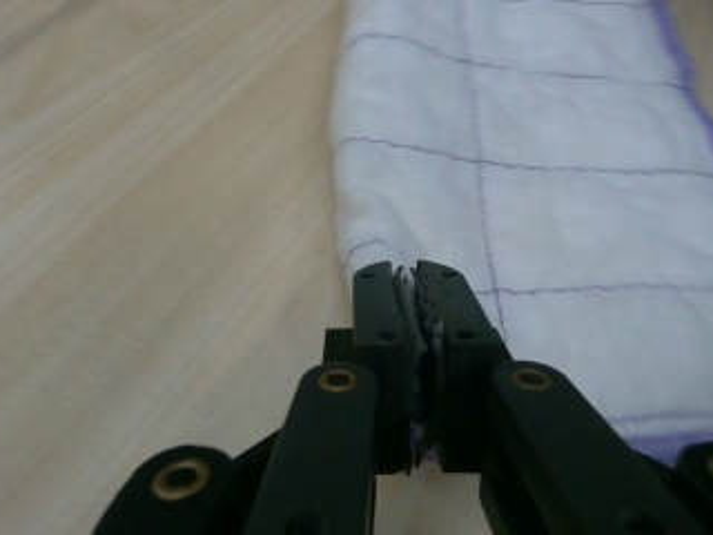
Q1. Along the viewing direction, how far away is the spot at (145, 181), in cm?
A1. 15.3 centimeters

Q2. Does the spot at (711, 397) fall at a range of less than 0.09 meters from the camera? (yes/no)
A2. no

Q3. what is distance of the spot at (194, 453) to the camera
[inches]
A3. 2.4 inches

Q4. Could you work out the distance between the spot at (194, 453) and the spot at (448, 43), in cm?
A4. 17.5 centimeters

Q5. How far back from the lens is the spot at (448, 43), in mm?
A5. 185 millimeters

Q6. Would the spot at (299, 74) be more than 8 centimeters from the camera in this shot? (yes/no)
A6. yes

